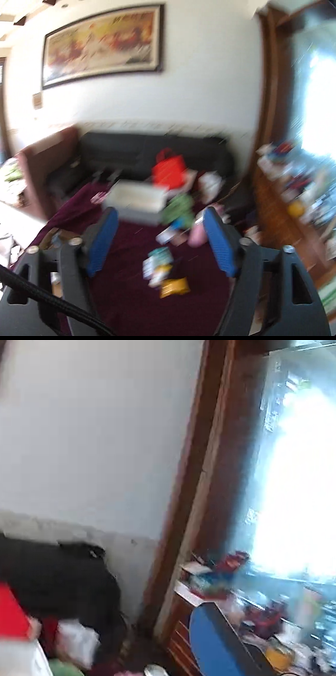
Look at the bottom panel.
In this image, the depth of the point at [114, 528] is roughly 81.8 inches.
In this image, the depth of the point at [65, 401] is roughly 71.5 inches.
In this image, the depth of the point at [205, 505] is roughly 71.5 inches.
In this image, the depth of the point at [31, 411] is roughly 67.9 inches.
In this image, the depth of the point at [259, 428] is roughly 73.4 inches.
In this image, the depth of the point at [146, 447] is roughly 83.6 inches.
